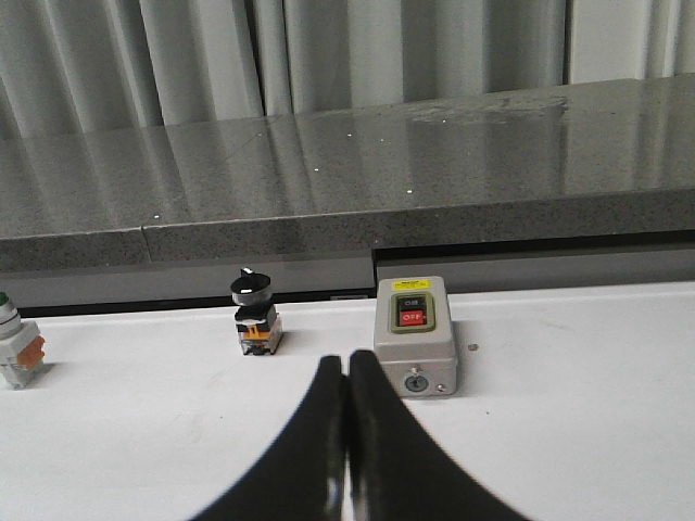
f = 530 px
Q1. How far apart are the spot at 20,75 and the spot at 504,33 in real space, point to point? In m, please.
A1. 0.987m

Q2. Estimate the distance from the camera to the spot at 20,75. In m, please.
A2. 1.129m

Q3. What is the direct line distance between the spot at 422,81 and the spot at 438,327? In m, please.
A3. 0.802m

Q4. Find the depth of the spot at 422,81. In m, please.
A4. 1.079m

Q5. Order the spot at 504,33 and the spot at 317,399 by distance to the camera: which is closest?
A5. the spot at 317,399

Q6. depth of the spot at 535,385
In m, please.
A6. 0.389m

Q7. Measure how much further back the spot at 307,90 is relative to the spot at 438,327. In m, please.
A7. 0.687m

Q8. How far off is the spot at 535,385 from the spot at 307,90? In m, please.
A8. 0.827m

